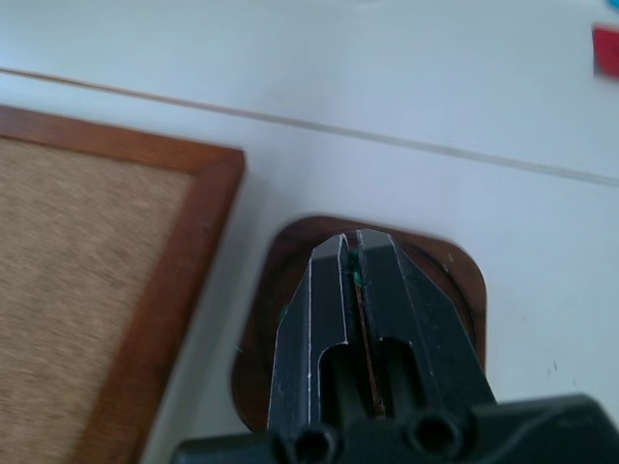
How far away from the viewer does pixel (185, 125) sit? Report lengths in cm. 20.0 centimeters
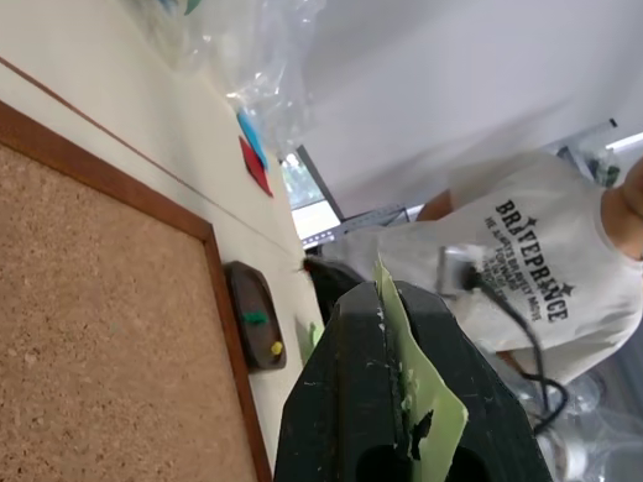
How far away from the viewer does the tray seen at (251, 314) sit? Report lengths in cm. 38.0 centimeters
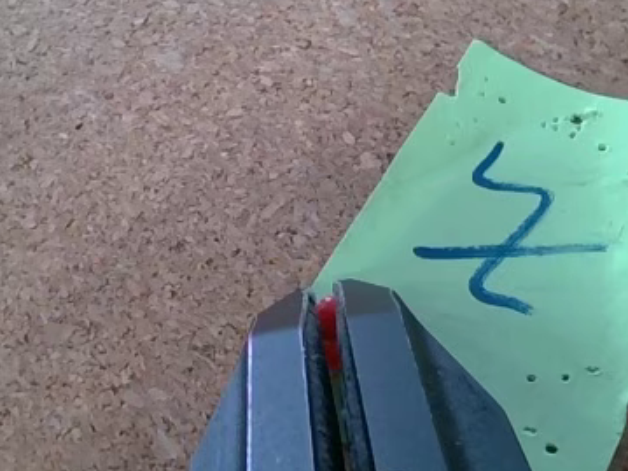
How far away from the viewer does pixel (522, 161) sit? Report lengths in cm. 11.8 centimeters
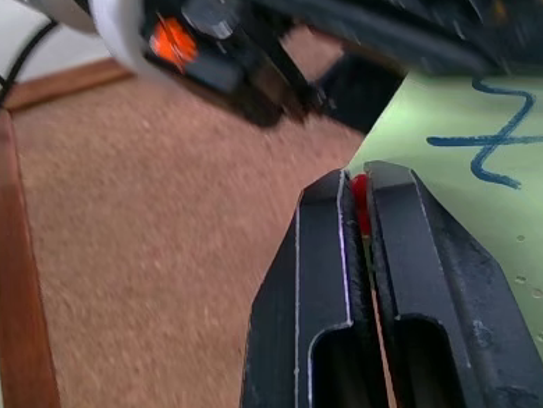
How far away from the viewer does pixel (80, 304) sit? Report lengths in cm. 22.9 centimeters
